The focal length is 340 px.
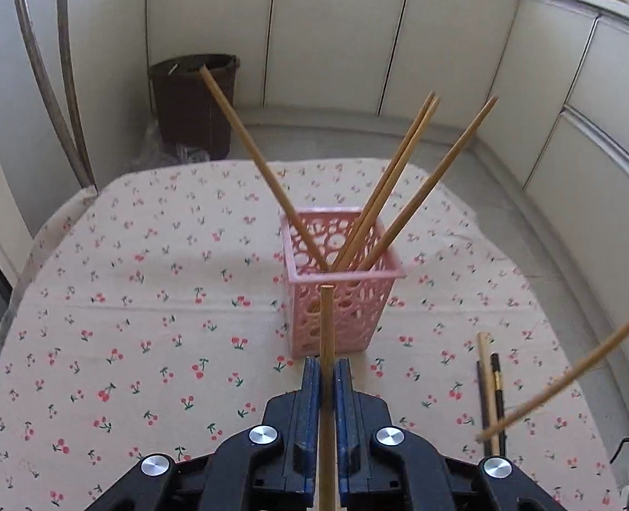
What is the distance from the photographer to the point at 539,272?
0.798 meters

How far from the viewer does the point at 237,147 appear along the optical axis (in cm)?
104.3

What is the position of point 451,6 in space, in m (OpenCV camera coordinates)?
(0.426, -0.823, 0.839)

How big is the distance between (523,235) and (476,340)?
0.777 m

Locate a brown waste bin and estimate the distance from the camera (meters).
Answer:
(195, 99), 0.780 meters

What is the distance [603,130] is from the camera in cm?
58.4

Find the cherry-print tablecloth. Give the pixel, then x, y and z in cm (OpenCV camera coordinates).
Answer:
[134,311], at (-17.1, 5.0, 29.2)

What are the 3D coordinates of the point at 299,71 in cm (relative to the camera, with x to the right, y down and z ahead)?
(-5.5, -60.2, 101.3)

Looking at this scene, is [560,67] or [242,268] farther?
[560,67]

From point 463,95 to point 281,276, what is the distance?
1.126 m

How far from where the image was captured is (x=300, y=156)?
1042 mm

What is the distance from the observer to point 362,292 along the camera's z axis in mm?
233

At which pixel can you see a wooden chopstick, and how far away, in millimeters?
(327, 334), 128 millimeters

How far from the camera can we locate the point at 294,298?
0.737 feet

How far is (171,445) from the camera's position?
0.695 ft

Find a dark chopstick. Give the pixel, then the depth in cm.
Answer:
[499,399], 26.1 cm

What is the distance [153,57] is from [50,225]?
0.814 m

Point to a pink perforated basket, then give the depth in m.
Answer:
(343, 296), 0.230 m

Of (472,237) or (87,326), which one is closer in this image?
(87,326)

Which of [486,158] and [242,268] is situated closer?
[242,268]

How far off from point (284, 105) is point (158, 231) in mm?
883

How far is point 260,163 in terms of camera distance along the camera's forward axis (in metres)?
0.228
